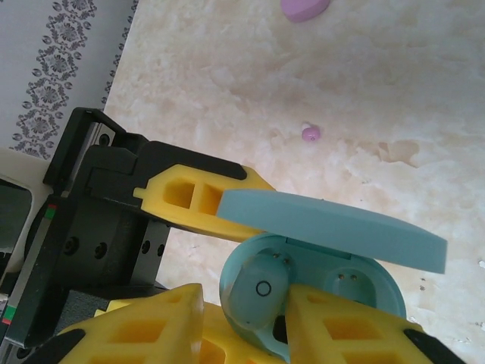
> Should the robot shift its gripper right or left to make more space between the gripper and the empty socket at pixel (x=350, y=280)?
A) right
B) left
B
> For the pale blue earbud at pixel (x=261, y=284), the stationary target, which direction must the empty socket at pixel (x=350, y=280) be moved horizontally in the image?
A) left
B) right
A
